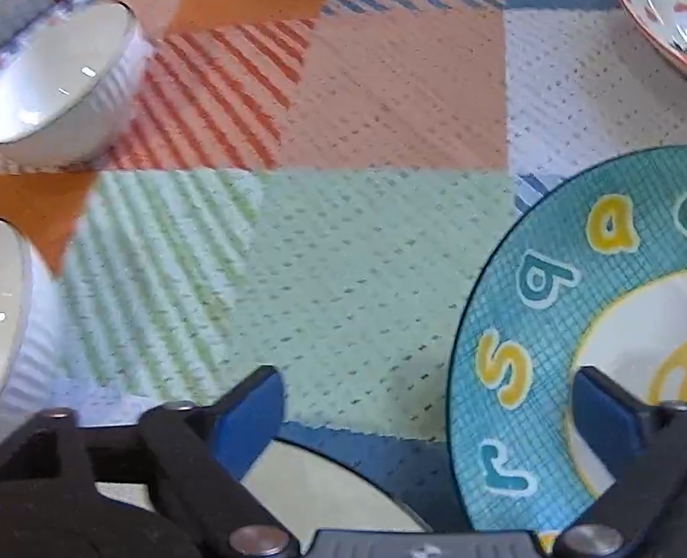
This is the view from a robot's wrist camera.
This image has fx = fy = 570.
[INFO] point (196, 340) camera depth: 25 cm.
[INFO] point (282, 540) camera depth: 6 cm.
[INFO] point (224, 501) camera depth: 7 cm.
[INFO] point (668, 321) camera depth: 19 cm.
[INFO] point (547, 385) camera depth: 19 cm.
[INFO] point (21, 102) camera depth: 32 cm.
